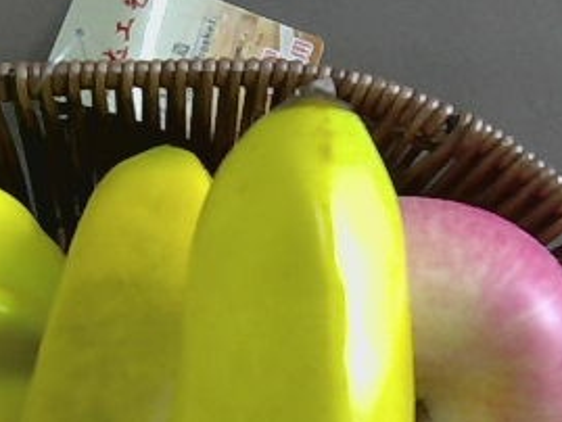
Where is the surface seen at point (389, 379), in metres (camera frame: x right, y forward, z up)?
(0.017, 0.152, -0.026)

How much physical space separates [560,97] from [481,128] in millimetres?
59

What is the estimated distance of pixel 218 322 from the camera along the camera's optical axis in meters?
0.158

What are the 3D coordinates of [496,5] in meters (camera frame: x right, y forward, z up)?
(0.061, 0.281, 0.058)

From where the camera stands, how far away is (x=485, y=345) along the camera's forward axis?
18.6 centimetres

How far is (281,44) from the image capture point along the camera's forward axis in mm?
275

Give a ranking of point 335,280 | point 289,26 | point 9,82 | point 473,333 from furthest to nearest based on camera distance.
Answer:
point 289,26 → point 9,82 → point 473,333 → point 335,280

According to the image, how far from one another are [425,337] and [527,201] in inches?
2.48

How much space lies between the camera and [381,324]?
0.155 m

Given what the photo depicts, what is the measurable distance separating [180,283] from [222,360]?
0.024 metres

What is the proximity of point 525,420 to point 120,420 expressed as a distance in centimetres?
7.7

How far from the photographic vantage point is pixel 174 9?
0.270 meters

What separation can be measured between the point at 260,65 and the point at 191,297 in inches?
3.27

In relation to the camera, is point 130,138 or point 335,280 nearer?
point 335,280

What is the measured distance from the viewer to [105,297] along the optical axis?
18.2 cm

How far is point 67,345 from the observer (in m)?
0.181

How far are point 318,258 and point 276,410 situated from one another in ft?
0.082

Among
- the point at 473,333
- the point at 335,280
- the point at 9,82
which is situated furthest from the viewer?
the point at 9,82

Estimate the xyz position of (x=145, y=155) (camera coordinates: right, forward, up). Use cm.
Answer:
(-3.1, 22.3, 1.3)

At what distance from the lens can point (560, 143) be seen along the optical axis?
10.93 inches

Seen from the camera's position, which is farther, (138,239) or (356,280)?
(138,239)

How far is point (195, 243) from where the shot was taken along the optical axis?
17.0 cm
